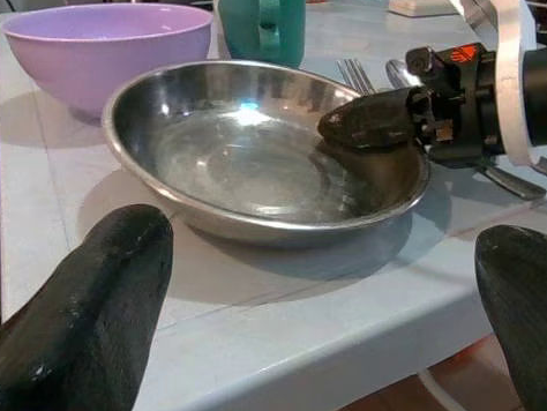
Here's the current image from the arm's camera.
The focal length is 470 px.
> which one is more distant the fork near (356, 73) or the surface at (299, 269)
The fork near (356, 73)
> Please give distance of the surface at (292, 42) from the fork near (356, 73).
Approximately 5.9 centimetres
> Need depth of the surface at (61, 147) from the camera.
Approximately 30.6 centimetres
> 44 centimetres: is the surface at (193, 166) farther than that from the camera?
No
